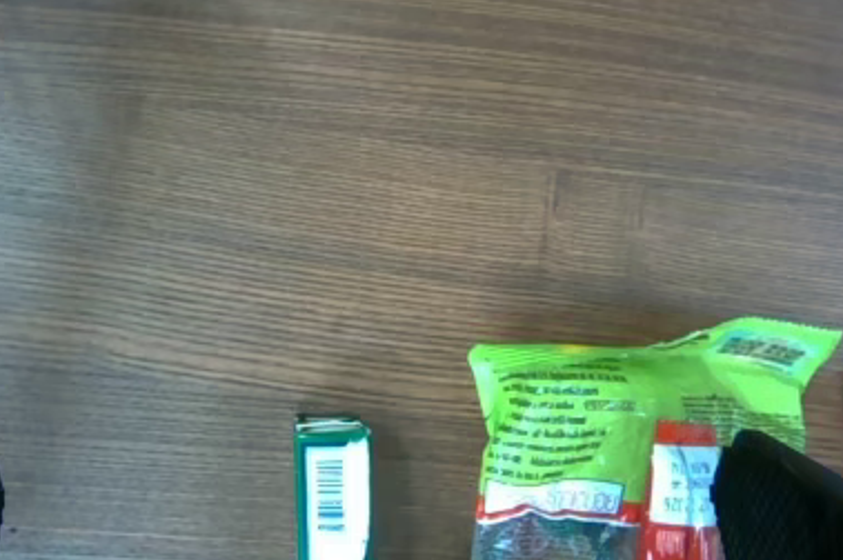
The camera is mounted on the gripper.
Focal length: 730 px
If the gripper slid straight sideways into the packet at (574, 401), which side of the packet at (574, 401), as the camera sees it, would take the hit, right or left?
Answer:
left
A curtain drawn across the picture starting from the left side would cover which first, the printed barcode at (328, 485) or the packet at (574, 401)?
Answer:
the printed barcode
